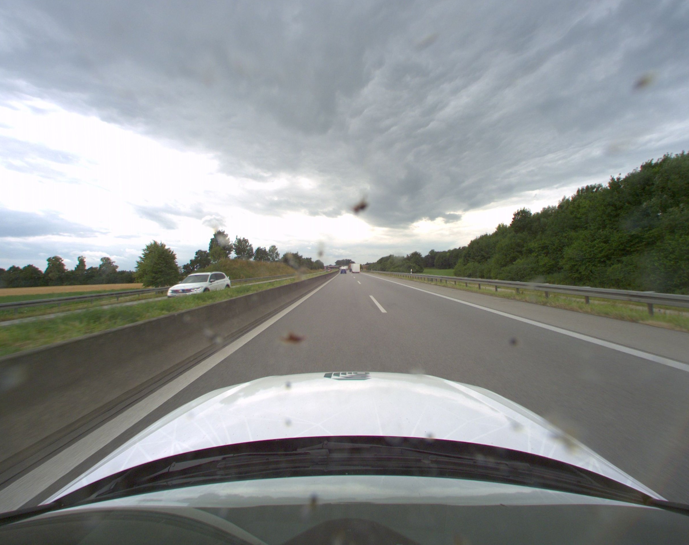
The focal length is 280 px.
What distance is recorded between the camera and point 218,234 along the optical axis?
212 feet

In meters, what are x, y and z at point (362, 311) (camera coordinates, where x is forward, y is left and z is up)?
(9.98, -0.61, -1.36)

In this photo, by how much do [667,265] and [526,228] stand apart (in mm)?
39085

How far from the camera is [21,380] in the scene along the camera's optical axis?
249 cm

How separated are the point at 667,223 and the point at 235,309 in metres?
42.5

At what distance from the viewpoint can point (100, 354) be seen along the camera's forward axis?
331cm

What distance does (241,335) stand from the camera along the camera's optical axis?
21.5 ft

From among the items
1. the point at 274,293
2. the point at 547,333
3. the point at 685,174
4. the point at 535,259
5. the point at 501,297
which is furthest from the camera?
the point at 535,259

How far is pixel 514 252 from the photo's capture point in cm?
5174

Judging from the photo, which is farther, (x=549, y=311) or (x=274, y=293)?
(x=274, y=293)

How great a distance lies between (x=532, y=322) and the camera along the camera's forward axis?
740cm

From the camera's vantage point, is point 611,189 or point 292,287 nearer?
point 292,287

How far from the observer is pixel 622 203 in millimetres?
35746

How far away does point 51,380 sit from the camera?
2.74 meters

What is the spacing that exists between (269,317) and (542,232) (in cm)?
6549

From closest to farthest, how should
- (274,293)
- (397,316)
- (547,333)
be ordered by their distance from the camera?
(547,333), (397,316), (274,293)

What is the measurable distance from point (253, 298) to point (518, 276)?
4908cm

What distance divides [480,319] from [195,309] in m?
7.27

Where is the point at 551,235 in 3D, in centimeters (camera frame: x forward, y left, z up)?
(5172, -3833, 672)

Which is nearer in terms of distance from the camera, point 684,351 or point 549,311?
point 684,351

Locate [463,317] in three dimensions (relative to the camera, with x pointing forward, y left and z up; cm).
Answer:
(832, -353, -132)

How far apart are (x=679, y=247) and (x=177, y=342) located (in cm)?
4074

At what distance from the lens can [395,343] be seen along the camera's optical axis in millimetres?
5615
